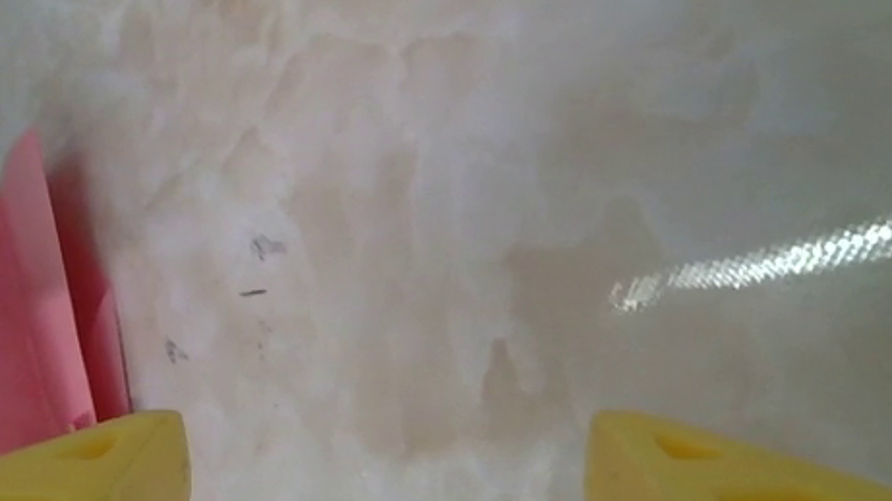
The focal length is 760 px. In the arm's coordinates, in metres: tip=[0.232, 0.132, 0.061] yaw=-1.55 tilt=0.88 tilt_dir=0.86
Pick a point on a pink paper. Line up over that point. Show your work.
Pink paper: at (8, 306)
Spot straight below the gripper: (587, 382)
Error right in the image: about -0.203 m
Error up in the image: about 0.000 m
Image right, in the arm's axes = (cos(yaw), sin(yaw)) = (cos(-1.55), sin(-1.55)) = (0.021, -1.000)
Image up, in the arm's axes = (-sin(yaw), cos(yaw)) = (1.000, 0.021)
Move = error right * image right + error up * image up = -0.203 * (0.021, -1.000) + 0.000 * (1.000, 0.021) = (-0.004, 0.203) m
New position = tip + move = (0.232, 0.132) + (-0.004, 0.203) = (0.228, 0.335) m
Distance to move = sqrt((-0.004)^2 + 0.203^2) = 0.203 m
Lined up to begin with (within 0.02 m)? 0.203 >= 0.02, so no
